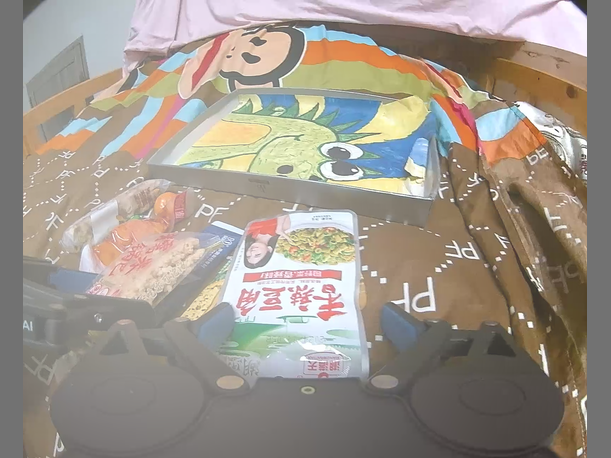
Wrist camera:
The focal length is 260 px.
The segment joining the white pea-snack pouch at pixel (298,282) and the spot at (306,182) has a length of 108 mm.
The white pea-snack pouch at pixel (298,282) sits 170 mm from the camera.
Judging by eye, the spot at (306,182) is 240 mm from the camera.
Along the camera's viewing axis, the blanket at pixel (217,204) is 278 mm out.
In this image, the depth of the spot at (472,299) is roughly 145 mm.
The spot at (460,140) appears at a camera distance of 291 mm.
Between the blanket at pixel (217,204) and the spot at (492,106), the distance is 462 mm.
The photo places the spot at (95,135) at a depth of 361 mm.
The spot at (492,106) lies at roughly 326 mm from the camera.
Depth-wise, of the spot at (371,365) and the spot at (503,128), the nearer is the spot at (371,365).
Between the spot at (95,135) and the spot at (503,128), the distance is 728 mm.
